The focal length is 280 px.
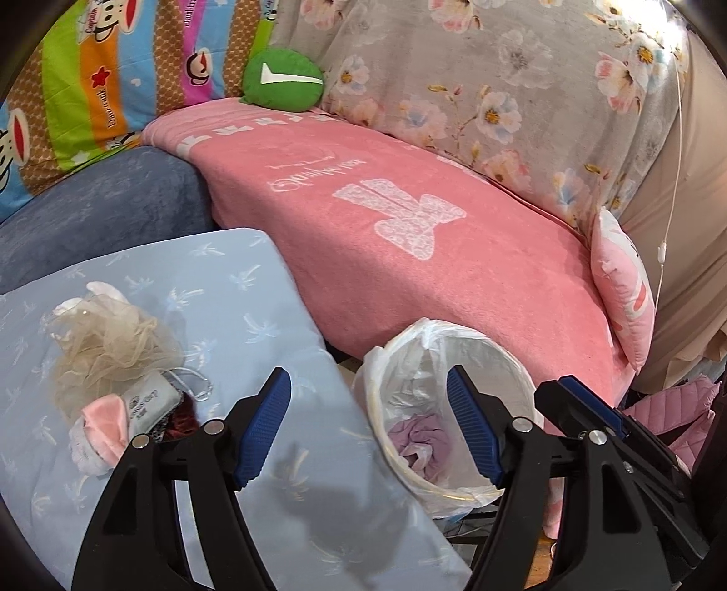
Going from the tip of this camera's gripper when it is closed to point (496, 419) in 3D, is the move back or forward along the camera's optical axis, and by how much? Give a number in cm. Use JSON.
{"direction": "back", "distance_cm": 5.0}

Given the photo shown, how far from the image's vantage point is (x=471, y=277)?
0.43 metres

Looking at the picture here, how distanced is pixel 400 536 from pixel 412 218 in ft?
1.61

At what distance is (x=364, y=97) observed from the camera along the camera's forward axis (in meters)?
0.88

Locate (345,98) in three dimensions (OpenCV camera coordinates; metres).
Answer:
(-0.098, -0.792, 0.908)

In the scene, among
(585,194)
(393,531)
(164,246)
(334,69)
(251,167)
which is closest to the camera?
(393,531)

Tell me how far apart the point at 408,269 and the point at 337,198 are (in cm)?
18.7

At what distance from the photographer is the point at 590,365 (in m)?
0.37

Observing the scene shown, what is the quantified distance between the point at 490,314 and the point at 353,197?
311 mm

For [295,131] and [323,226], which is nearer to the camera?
[323,226]

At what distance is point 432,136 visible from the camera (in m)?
0.86

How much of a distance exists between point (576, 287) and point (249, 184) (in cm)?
74.2

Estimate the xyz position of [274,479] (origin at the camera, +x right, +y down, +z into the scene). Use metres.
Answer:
(-0.086, 0.165, 0.202)

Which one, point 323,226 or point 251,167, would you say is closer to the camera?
point 323,226

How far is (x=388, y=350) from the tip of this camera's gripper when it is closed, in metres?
0.19

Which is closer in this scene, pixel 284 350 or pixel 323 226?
pixel 284 350

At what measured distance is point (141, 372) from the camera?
0.20m

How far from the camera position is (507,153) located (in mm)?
749

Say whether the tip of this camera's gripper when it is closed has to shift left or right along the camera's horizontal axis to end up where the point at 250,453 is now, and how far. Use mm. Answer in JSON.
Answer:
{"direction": "left", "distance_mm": 38}

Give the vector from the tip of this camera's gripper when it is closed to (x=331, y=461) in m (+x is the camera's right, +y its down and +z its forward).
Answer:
(-0.036, 0.121, 0.100)

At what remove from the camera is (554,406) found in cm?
11.1

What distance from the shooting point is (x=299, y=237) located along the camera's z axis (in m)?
0.46

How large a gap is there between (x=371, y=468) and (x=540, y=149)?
3.079 ft

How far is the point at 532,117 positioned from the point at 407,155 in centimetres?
43.3

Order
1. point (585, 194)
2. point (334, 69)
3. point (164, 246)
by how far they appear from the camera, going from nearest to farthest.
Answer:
point (164, 246) → point (585, 194) → point (334, 69)

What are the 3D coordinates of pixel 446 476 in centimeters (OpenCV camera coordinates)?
(13.6, 31.6, 40.6)

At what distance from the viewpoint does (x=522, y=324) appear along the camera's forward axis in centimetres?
38.9
